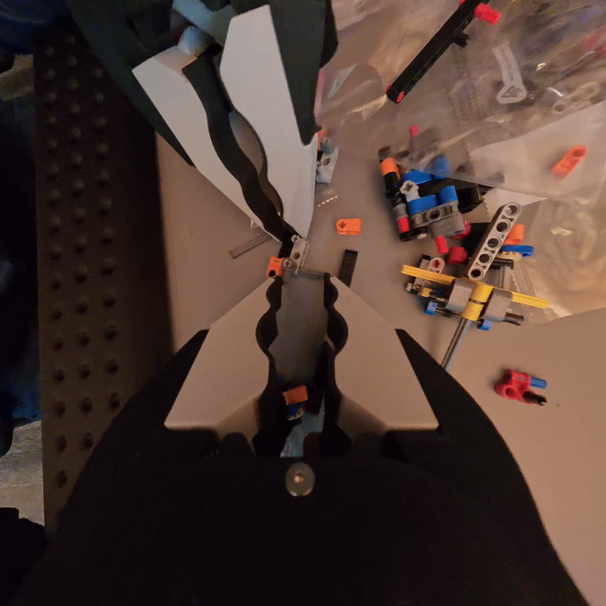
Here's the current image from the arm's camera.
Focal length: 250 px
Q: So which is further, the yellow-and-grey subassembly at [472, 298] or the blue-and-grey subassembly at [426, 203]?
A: The blue-and-grey subassembly.
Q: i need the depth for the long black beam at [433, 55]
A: 14.3 centimetres.
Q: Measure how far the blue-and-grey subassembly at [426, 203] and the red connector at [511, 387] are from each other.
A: 10.6 centimetres.
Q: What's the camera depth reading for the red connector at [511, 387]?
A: 13.1 centimetres.
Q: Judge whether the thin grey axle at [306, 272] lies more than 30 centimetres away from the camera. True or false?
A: False.
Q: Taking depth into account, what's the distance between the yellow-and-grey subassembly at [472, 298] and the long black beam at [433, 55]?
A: 13.9 centimetres.
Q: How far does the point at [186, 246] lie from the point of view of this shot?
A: 18.7 centimetres.
